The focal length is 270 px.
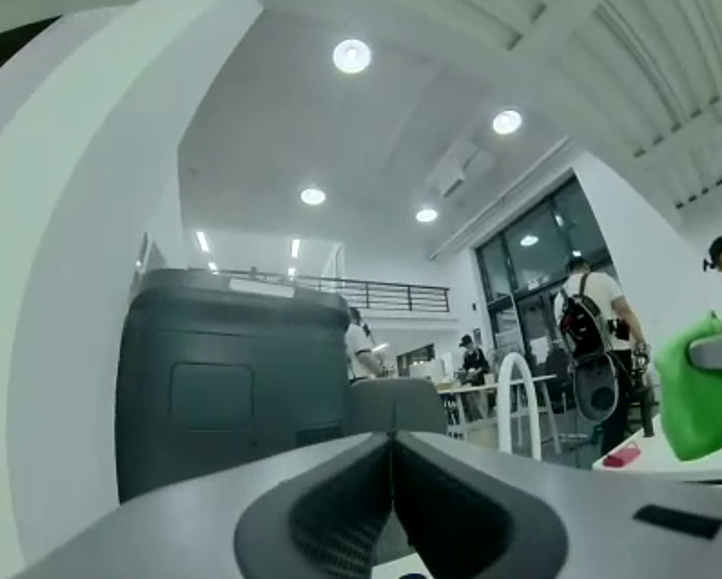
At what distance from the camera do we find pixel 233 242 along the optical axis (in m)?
5.820

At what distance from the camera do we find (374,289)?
6350 millimetres

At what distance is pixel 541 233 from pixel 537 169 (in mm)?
1257

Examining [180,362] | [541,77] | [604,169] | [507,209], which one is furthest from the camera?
[507,209]

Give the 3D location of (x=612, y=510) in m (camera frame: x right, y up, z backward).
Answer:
(0.056, -0.050, -0.035)

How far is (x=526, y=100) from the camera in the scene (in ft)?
4.290

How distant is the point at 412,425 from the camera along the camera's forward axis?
2.660 ft

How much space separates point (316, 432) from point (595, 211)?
5148 mm

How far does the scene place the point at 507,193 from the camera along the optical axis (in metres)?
4.888

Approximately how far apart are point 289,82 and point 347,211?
2.844 metres

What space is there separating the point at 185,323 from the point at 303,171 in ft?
16.630

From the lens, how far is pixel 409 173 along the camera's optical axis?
16.427ft

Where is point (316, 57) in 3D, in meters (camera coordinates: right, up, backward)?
(-0.680, 3.224, -3.174)

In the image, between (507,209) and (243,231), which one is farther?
(243,231)

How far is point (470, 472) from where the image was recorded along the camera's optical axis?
0.225 ft

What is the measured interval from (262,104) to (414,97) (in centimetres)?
235.2

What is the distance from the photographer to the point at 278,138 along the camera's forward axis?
431.4 cm

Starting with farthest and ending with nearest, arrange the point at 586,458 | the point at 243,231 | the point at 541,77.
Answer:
the point at 243,231 > the point at 586,458 > the point at 541,77

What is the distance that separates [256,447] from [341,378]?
254 millimetres

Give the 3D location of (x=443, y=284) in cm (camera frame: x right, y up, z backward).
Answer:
(217.2, 15.8, -699.5)

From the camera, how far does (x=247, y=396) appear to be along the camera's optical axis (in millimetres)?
494

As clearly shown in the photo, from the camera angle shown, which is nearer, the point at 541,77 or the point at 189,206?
the point at 541,77

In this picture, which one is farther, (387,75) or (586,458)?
(387,75)
